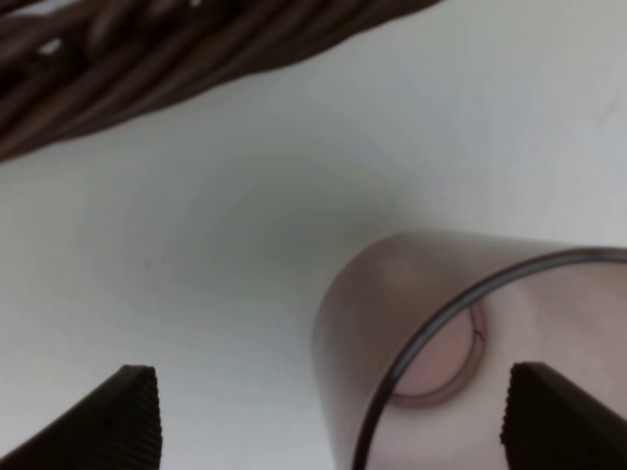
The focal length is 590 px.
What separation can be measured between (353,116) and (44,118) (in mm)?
109

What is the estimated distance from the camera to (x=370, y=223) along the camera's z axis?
0.575 feet

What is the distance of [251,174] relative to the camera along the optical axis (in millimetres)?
169

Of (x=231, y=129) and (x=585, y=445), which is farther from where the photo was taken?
(x=231, y=129)

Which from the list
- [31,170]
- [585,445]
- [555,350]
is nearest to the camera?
[585,445]

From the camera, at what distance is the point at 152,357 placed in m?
0.17

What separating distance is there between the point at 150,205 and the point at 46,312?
1.61 inches

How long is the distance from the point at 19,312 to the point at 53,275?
0.54 inches

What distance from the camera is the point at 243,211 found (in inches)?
6.70

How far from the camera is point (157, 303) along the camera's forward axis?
16.9 cm

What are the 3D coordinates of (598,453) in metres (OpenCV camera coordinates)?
(0.040, 0.031, 0.085)

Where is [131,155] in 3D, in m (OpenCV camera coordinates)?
(-0.050, -0.021, 0.165)

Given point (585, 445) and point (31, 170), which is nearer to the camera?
point (585, 445)

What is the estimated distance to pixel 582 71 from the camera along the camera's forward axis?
0.587 ft

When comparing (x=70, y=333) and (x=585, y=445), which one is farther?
(x=70, y=333)

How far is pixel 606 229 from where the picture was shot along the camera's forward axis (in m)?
0.18

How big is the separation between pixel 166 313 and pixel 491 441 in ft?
0.34

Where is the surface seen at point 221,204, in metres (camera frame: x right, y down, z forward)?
(-0.026, -0.008, 0.169)

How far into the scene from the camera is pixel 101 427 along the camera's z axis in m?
0.09

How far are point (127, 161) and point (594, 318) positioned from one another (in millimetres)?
144

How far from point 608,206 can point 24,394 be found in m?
0.18

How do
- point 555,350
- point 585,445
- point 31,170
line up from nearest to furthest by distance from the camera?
point 585,445 → point 31,170 → point 555,350

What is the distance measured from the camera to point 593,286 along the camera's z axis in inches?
7.12
